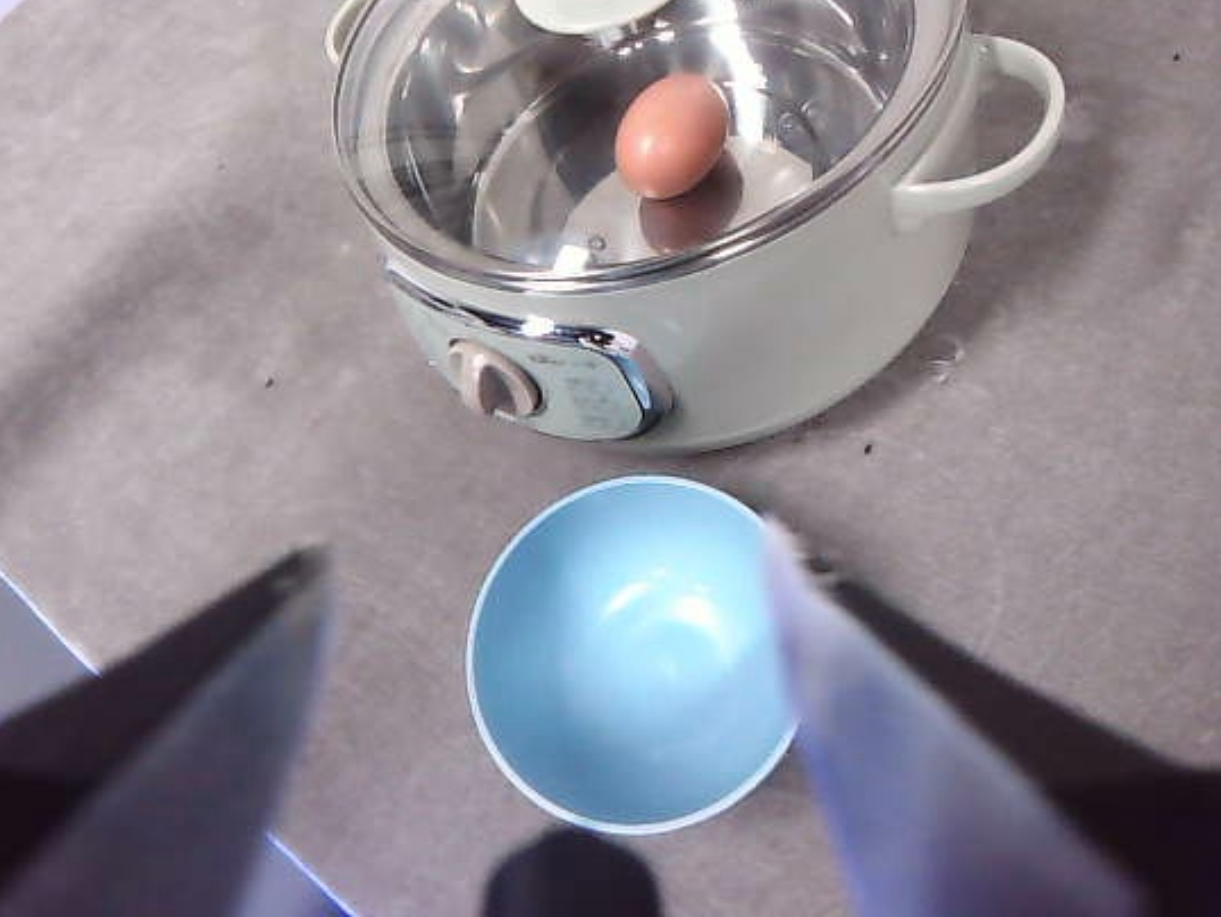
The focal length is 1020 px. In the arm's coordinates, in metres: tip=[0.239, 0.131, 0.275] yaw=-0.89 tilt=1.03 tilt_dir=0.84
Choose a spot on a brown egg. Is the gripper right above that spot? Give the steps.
Brown egg: pixel (677, 135)
Spot straight below the gripper: (750, 910)
Gap right in the picture: about 0.008 m (as if seen from straight overhead; perspective puts the point's pixel left of the landing spot)
Gap up in the picture: about 0.267 m
Picture right, in the arm's axes = (cos(yaw), sin(yaw)) = (cos(-0.89), sin(-0.89)) = (0.629, -0.777)
Picture up, in the arm's axes = (-sin(yaw), cos(yaw)) = (0.777, 0.629)
Move = gap right * picture right + gap up * picture up = 0.008 * (0.629, -0.777) + 0.267 * (0.777, 0.629) = (0.212, 0.162) m
New position = tip + move = (0.239, 0.131) + (0.212, 0.162) = (0.451, 0.293) m
Distance to move = sqrt(0.212^2 + 0.162^2) = 0.267 m
Lined up (within 0.02 m)? 0.267 >= 0.02, so no
